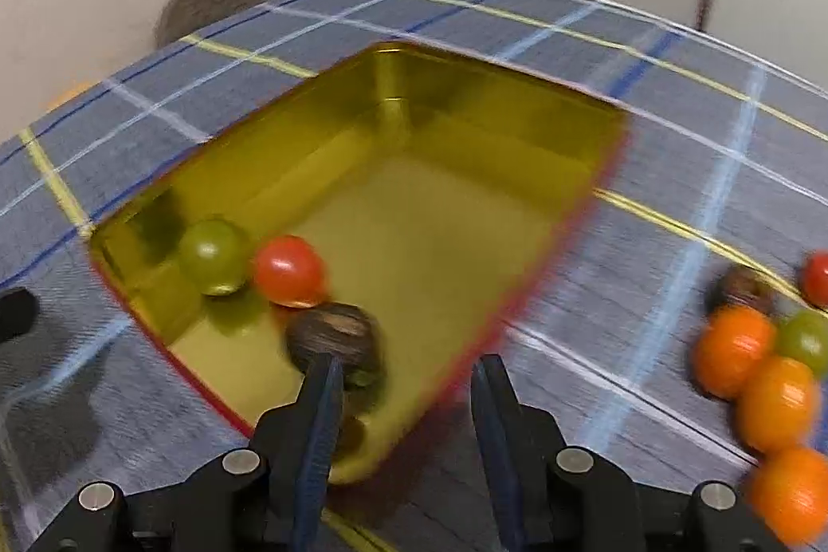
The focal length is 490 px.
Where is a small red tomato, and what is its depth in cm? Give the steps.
Location: (290, 274)
Endpoints: (253, 271), (326, 271)
Size in the image = 326 − 253 = 73 px
Physical size ≈ 3.3 cm
Distance = focal length × physical size / size in the image = 490 × 3.3 / 73 = 22.2 cm
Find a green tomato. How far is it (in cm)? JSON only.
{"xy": [215, 245], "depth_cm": 21.2}
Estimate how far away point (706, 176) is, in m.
0.27
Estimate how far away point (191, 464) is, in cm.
17.0
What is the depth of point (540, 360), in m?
0.20
